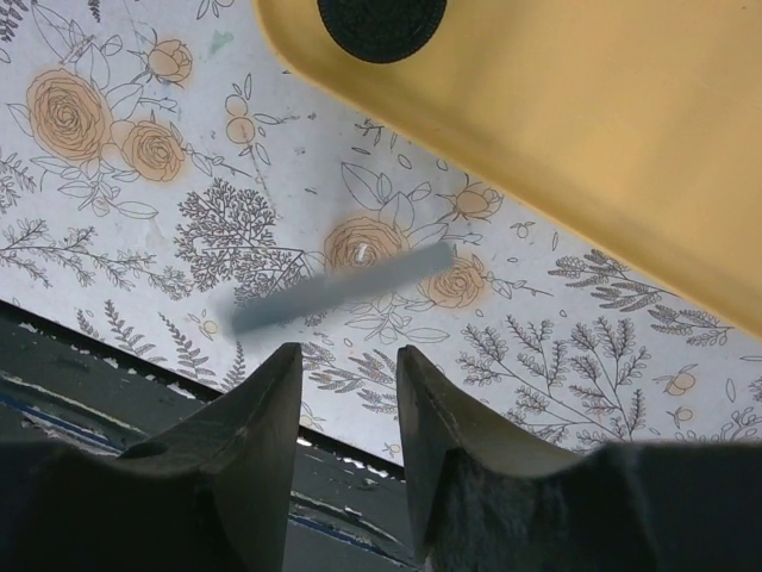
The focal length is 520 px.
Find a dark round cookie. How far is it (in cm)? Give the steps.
Location: (379, 29)
Endpoints: (329, 31), (435, 31)
Apparent size = 435 - 329 = 106 px
Real size ≈ 3.8 cm
Distance from the camera = focal length * real size / apparent size = 520 * 3.8 / 106 = 18.6 cm
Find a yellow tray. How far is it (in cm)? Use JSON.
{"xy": [649, 113], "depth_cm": 19.3}
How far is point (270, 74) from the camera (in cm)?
20.8
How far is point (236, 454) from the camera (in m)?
0.07
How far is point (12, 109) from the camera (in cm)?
23.0
